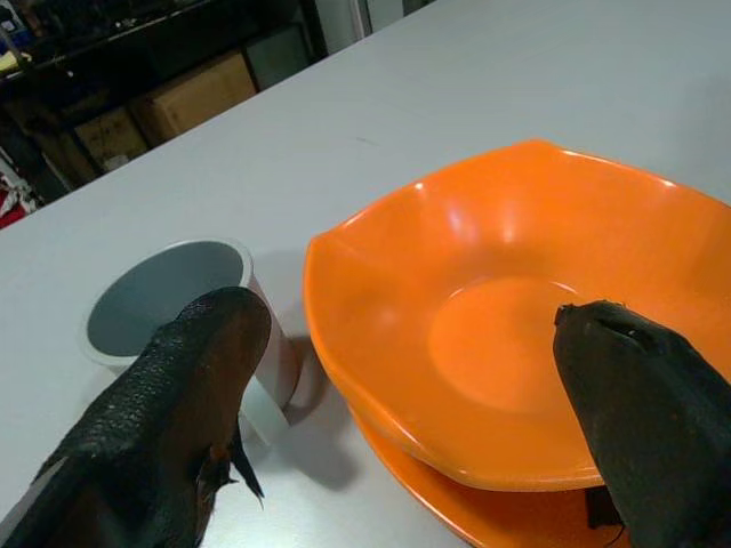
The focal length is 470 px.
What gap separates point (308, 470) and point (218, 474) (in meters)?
0.16

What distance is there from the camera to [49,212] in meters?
0.52

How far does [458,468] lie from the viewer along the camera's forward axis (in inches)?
5.73

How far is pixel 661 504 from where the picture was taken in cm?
6.6

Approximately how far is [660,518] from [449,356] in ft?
0.60

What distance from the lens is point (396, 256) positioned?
26.7 cm

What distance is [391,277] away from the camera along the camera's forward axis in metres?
0.26

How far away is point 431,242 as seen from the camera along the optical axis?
0.28 metres

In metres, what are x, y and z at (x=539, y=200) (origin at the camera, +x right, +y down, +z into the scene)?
(0.098, -0.044, 0.269)

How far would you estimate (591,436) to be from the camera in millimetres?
87

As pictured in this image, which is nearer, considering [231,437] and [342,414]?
[231,437]

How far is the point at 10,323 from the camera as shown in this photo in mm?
373

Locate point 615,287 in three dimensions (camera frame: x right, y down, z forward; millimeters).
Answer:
(131, 6, 249)

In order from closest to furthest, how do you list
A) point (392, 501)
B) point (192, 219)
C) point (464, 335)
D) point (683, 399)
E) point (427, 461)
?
point (683, 399), point (427, 461), point (392, 501), point (464, 335), point (192, 219)

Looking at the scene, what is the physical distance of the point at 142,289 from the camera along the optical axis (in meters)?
0.24

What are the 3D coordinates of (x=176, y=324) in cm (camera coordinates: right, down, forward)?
(-3.2, 0.8, 7.7)

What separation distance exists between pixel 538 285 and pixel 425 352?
7.9cm

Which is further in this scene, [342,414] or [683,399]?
[342,414]

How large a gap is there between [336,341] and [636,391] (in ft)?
0.49

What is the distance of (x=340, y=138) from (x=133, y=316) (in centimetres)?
30.9

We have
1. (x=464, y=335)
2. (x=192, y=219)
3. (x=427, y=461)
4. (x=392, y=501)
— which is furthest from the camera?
(x=192, y=219)

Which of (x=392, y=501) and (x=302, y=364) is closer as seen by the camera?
(x=392, y=501)

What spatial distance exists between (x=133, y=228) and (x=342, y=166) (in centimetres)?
21.1
